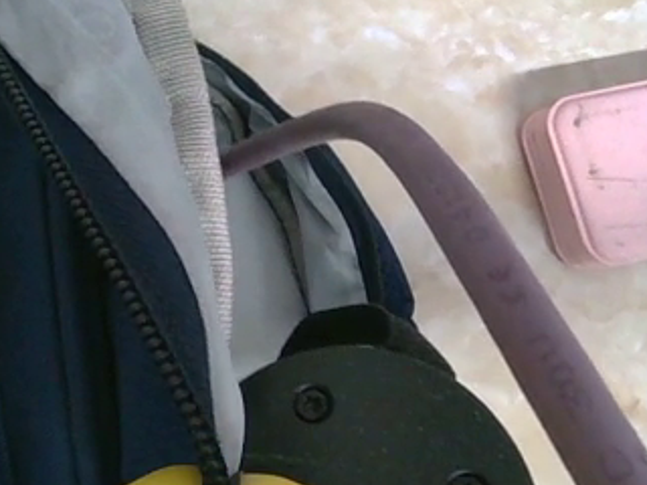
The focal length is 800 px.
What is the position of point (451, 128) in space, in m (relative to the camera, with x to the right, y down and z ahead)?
(0.066, -0.060, 0.429)

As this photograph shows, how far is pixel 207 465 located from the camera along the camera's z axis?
88mm

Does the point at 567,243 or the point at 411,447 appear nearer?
the point at 411,447

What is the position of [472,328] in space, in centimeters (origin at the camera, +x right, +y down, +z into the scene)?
(7.3, 4.3, 41.3)

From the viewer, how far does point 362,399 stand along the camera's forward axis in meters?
0.129

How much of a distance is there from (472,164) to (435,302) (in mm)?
77

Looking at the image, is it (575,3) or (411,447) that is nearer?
(411,447)

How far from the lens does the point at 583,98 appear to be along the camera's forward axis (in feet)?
1.412

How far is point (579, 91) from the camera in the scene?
0.462 m

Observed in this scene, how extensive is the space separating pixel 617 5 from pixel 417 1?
0.424 feet

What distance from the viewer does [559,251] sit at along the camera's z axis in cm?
43.2

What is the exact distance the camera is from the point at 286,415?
5.10 inches

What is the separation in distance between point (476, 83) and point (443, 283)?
0.111 metres

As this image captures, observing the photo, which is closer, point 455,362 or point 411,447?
point 411,447

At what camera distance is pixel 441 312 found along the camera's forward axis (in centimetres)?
40.8

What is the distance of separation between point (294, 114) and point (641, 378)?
0.231 meters

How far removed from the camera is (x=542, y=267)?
1.426 ft

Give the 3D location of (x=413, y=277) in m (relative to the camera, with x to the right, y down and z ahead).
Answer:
(0.044, 0.017, 0.406)

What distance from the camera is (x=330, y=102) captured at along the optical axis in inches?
15.99

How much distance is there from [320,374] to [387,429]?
0.046 feet

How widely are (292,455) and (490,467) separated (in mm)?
30
